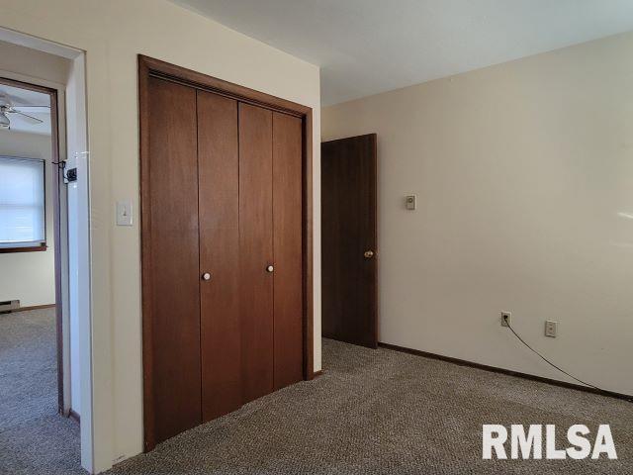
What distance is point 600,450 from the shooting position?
1.98m

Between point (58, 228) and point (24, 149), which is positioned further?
point (24, 149)

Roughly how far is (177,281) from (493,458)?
1.85m

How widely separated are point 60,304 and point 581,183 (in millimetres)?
3494

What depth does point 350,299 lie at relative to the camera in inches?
148

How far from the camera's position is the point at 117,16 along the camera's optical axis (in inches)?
72.1

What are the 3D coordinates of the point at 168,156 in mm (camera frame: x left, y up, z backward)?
(791, 431, -2072)

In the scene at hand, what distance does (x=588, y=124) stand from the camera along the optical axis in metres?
2.60

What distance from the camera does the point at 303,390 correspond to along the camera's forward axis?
2.71 m

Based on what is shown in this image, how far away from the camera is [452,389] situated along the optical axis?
2.72 metres

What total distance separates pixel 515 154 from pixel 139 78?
256 centimetres

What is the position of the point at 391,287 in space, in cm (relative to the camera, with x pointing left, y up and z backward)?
(-70, -47, -362)

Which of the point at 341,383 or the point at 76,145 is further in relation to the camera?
the point at 341,383

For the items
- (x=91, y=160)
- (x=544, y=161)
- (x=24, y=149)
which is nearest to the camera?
(x=91, y=160)

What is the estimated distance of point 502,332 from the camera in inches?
119

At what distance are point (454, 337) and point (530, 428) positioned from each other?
43.2 inches

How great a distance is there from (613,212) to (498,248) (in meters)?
0.75

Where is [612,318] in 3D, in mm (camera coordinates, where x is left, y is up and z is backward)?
(-1960, -533, -2562)

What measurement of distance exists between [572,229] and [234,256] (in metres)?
2.31

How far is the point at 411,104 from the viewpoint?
134 inches

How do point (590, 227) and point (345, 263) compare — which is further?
point (345, 263)

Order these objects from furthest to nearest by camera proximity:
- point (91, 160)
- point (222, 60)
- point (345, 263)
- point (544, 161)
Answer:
point (345, 263) > point (544, 161) > point (222, 60) > point (91, 160)

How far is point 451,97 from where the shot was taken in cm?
319
